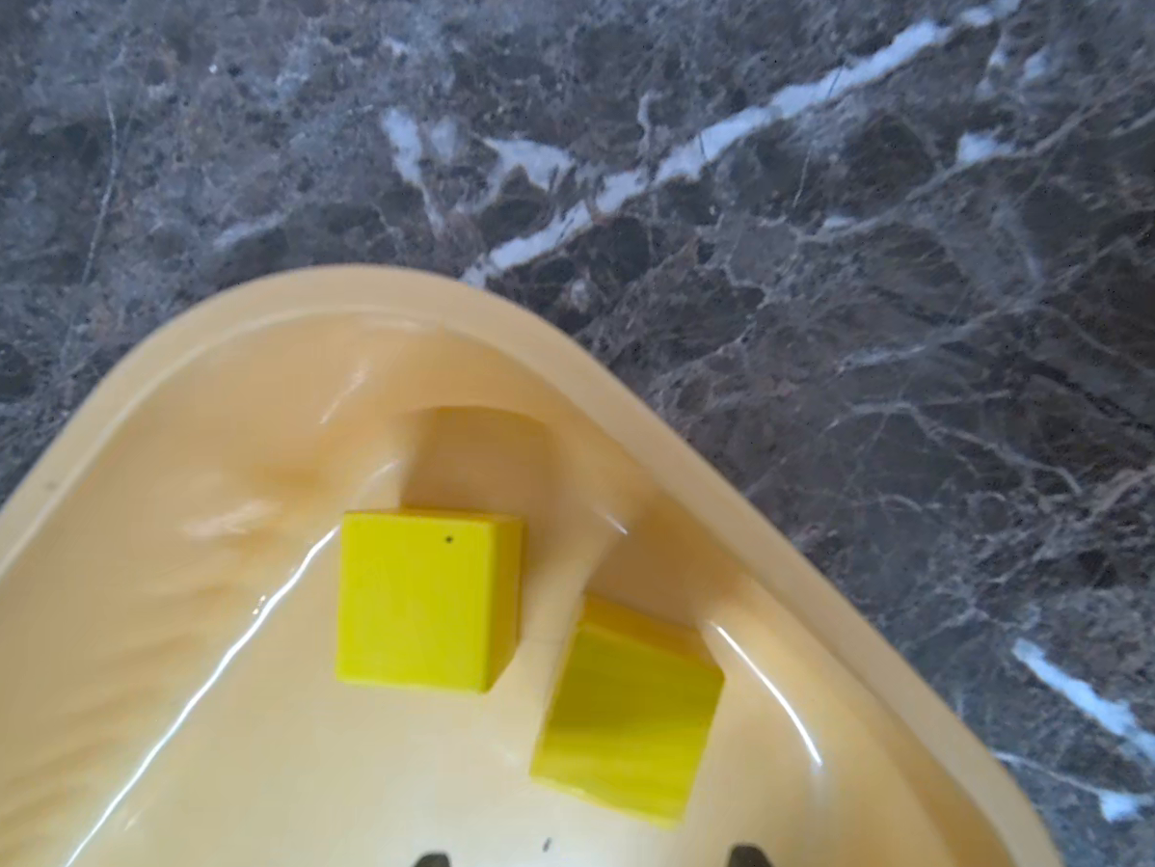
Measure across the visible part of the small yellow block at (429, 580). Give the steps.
Actual size ~ 3.0 cm
Opposite edges: (425, 685), (433, 510)
Apparent size = sqrt((433 - 425)**2 + (685 - 510)**2) = 175 px
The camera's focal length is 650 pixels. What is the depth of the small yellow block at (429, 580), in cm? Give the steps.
Distance = focal length * actual size / apparent size = 650 * 3.0 / 175 = 11.1 cm
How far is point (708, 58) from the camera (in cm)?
14.3
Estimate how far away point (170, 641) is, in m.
0.140
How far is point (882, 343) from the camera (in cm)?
14.3
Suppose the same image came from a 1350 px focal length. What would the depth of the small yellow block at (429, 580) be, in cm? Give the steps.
Distance = focal length * actual size / apparent size = 1350 * 3.0 / 175 = 23.1 cm
